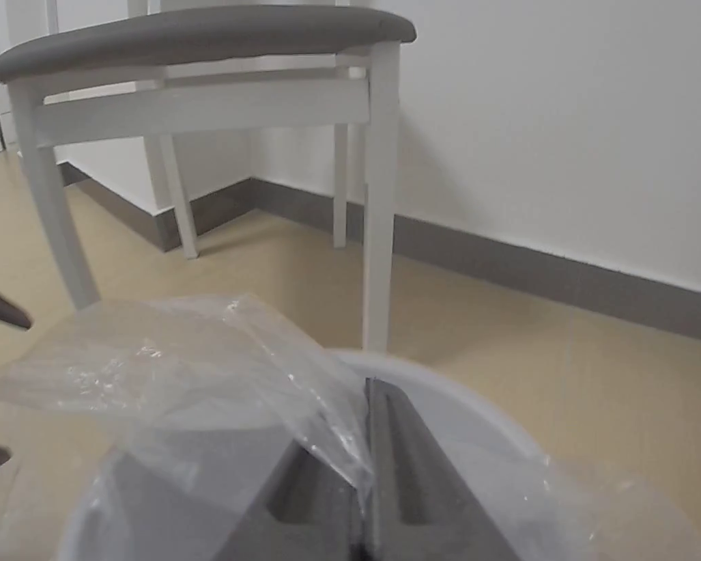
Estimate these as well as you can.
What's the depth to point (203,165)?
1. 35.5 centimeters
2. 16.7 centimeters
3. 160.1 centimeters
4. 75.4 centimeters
4
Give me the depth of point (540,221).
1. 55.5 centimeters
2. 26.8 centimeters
1
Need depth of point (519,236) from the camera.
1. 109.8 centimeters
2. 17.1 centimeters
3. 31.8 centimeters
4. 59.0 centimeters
4
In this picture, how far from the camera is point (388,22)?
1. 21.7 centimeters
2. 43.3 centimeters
1
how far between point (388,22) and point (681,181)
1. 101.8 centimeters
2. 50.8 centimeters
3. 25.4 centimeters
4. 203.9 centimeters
2
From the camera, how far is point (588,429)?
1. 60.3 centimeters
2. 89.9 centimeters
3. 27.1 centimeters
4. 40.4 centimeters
4
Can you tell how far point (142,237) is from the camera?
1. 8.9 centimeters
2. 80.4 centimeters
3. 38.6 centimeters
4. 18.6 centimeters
2
